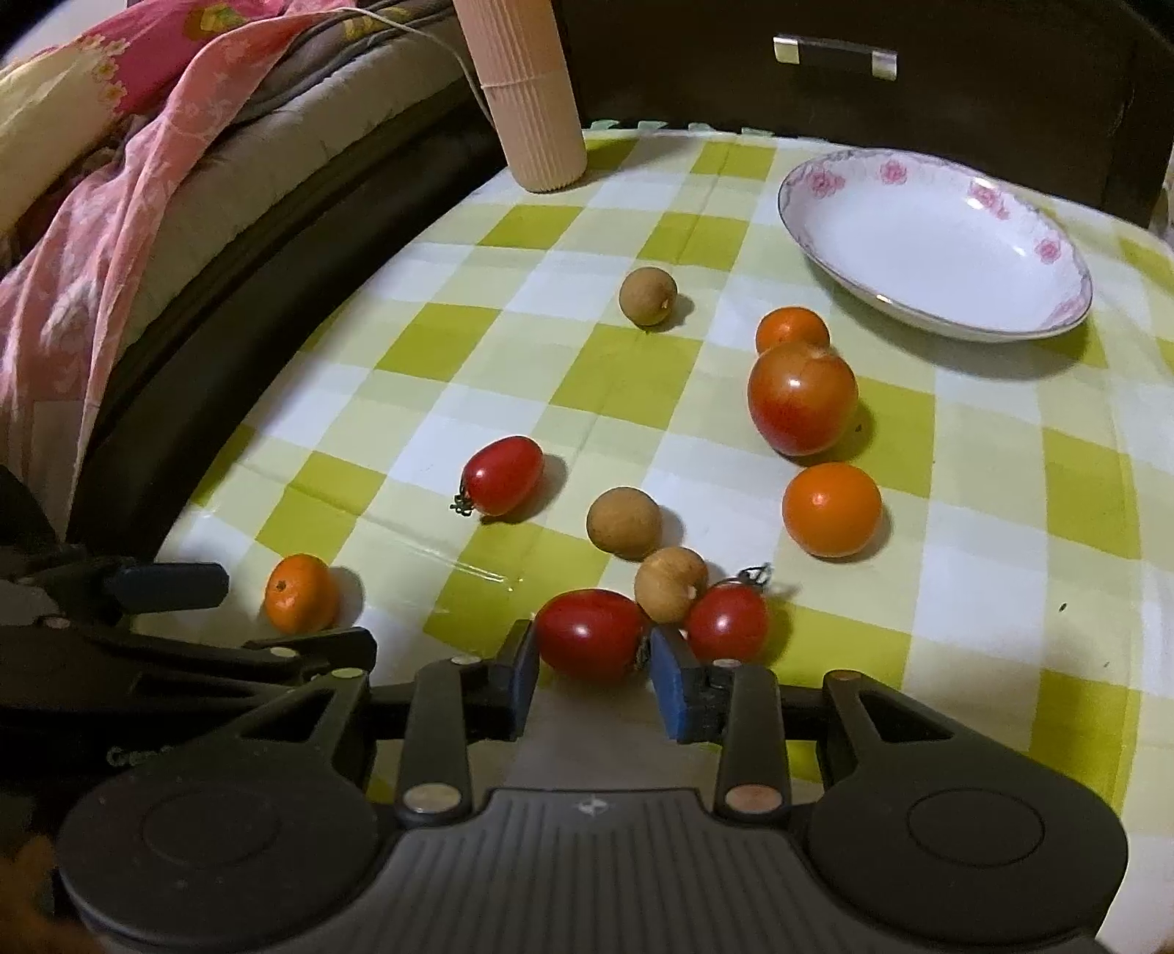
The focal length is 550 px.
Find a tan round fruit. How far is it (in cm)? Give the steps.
Location: (621, 518)
Edge pixels: (589, 508), (659, 534)
Size in the image = sqrt((659 - 589)^2 + (534 - 508)^2) = 75 px
True size: about 2.6 cm
Distance = focal length * true size / size in the image = 550 * 2.6 / 75 = 19.1 cm
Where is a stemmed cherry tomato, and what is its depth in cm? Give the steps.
Location: (503, 472)
Edge pixels: (465, 515), (532, 439)
Size in the image = sqrt((532 - 465)^2 + (515 - 439)^2) = 101 px
True size: about 3.9 cm
Distance = focal length * true size / size in the image = 550 * 3.9 / 101 = 21.2 cm
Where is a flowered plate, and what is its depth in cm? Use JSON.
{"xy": [927, 240], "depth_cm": 24.5}
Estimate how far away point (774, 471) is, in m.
0.204
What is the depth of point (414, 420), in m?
0.251
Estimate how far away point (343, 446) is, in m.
0.252
